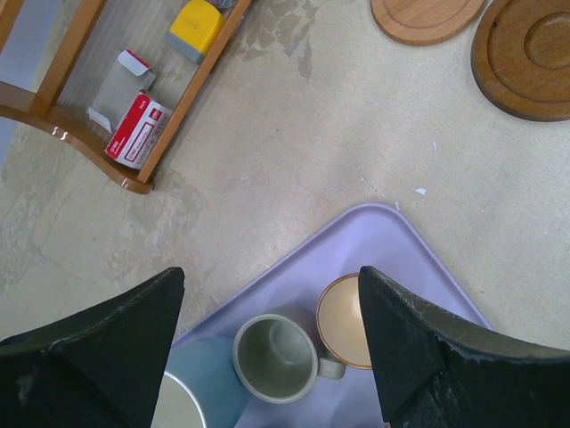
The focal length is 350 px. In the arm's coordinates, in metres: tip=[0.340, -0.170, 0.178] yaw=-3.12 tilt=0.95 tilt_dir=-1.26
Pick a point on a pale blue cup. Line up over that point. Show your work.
Pale blue cup: pixel (203, 385)
Where the gripper would land: (345, 257)
Gap right in the picture ≈ -0.079 m
Gap up in the picture ≈ -0.082 m
Picture right, in the arm's axes = (cos(yaw), sin(yaw)) = (cos(-3.12), sin(-3.12)) = (-1.000, -0.022)
Picture up, in the arm's axes = (-sin(yaw), cos(yaw)) = (0.022, -1.000)
Move = gap right × picture right + gap up × picture up = -0.079 × (-1.000, -0.022) + (-0.082) × (0.022, -1.000) = (0.077, 0.084) m
Target = tip + move = (0.340, -0.170) + (0.077, 0.084) = (0.417, -0.086) m
Length of the move = √(0.077² + 0.084²) = 0.114 m
Lined up already (within 0.02 m)? 0.114 ≥ 0.02, so no
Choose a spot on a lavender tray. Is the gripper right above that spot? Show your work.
Lavender tray: pixel (392, 241)
Where the gripper would land: (345, 257)
Gap right in the picture ≈ 0.038 m
Gap up in the picture ≈ 0.014 m
Picture right, in the arm's axes = (cos(yaw), sin(yaw)) = (cos(-3.12), sin(-3.12)) = (-1.000, -0.022)
Picture up, in the arm's axes = (-sin(yaw), cos(yaw)) = (0.022, -1.000)
Move = gap right × picture right + gap up × picture up = 0.038 × (-1.000, -0.022) + 0.014 × (0.022, -1.000) = (-0.038, -0.015) m
Target = tip + move = (0.340, -0.170) + (-0.038, -0.015) = (0.302, -0.185) m
Length of the move = √((-0.038)² + (-0.015)²) = 0.041 m
Lined up (within 0.02 m)? 0.041 ≥ 0.02, so no
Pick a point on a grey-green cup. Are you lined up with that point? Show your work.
Grey-green cup: pixel (274, 358)
Where the gripper would land: (345, 257)
Gap right in the picture ≈ -0.061 m
Gap up in the picture ≈ -0.088 m
Picture right, in the arm's axes = (cos(yaw), sin(yaw)) = (cos(-3.12), sin(-3.12)) = (-1.000, -0.022)
Picture up, in the arm's axes = (-sin(yaw), cos(yaw)) = (0.022, -1.000)
Move = gap right × picture right + gap up × picture up = -0.061 × (-1.000, -0.022) + (-0.088) × (0.022, -1.000) = (0.059, 0.089) m
Target = tip + move = (0.340, -0.170) + (0.059, 0.089) = (0.399, -0.081) m
Length of the move = √(0.059² + 0.089²) = 0.107 m
Lined up (within 0.02 m)? 0.107 ≥ 0.02, so no
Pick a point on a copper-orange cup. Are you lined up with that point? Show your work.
Copper-orange cup: pixel (343, 323)
Where the gripper would land: (345, 257)
Gap right in the picture ≈ 0.008 m
Gap up in the picture ≈ -0.042 m
Picture right, in the arm's axes = (cos(yaw), sin(yaw)) = (cos(-3.12), sin(-3.12)) = (-1.000, -0.022)
Picture up, in the arm's axes = (-sin(yaw), cos(yaw)) = (0.022, -1.000)
Move = gap right × picture right + gap up × picture up = 0.008 × (-1.000, -0.022) + (-0.042) × (0.022, -1.000) = (-0.009, 0.042) m
Target = tip + move = (0.340, -0.170) + (-0.009, 0.042) = (0.331, -0.128) m
Length of the move = √((-0.009)² + 0.042²) = 0.043 m
Lined up (within 0.02 m)? 0.043 ≥ 0.02, so no
